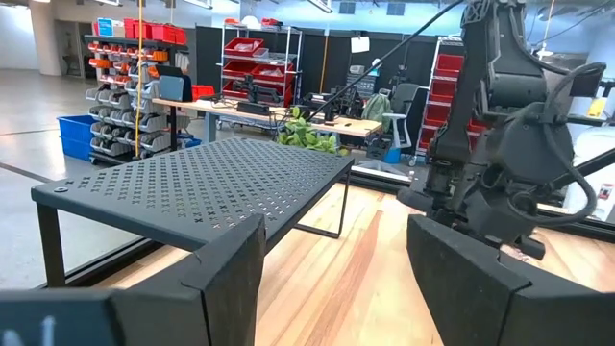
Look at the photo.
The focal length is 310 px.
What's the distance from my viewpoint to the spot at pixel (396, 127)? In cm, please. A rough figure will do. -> Roughly 343 centimetres
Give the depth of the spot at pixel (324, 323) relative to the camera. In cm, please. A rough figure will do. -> Roughly 34 centimetres
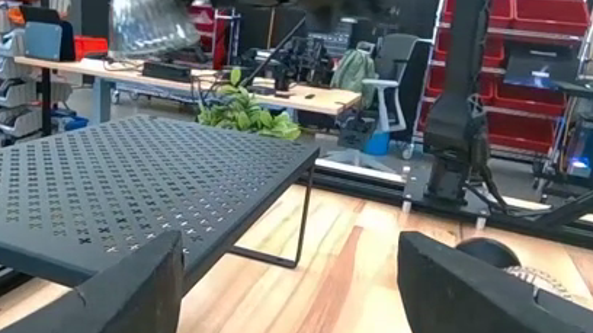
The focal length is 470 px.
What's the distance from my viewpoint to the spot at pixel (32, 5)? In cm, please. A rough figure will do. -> Roughly 250 centimetres
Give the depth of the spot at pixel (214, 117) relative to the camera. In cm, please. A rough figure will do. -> Roughly 64 centimetres
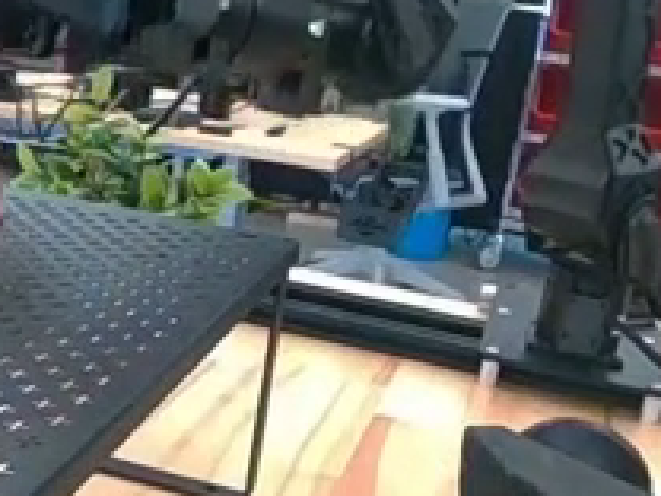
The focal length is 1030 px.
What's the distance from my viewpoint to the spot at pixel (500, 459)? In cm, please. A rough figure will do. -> Roughly 10 centimetres
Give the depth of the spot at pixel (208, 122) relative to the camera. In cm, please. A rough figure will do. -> Roughly 229 centimetres
